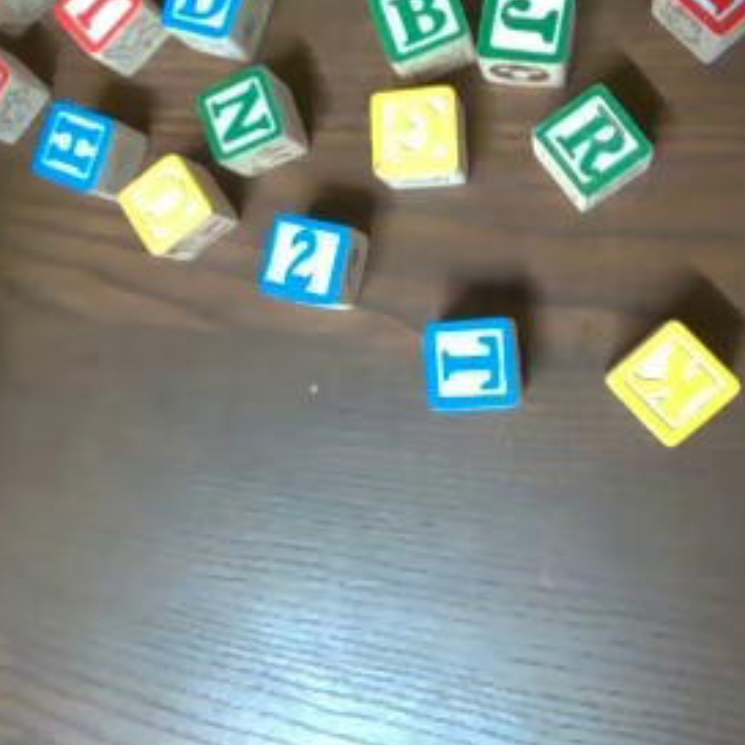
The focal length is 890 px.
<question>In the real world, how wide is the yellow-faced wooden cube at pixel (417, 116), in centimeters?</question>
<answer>3cm</answer>
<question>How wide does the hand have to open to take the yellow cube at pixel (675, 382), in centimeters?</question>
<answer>3cm</answer>
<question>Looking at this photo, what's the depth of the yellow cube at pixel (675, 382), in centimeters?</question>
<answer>28cm</answer>
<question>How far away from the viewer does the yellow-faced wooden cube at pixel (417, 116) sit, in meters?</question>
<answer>0.31m</answer>
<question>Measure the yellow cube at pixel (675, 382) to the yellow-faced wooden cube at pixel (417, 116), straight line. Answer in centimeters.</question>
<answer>12cm</answer>
